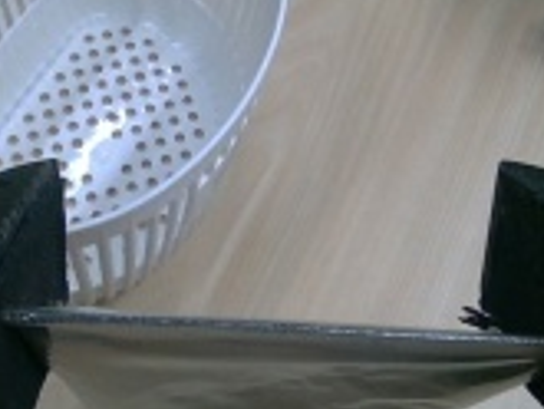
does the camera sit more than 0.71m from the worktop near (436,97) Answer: no
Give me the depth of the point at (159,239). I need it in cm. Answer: Around 23.8cm.
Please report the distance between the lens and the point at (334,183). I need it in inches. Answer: About 12.2in from the camera.
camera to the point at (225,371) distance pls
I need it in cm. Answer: Depth: 7.2cm.
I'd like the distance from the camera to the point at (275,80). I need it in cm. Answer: About 32.6cm.
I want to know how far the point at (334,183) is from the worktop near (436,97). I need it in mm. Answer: About 69mm.
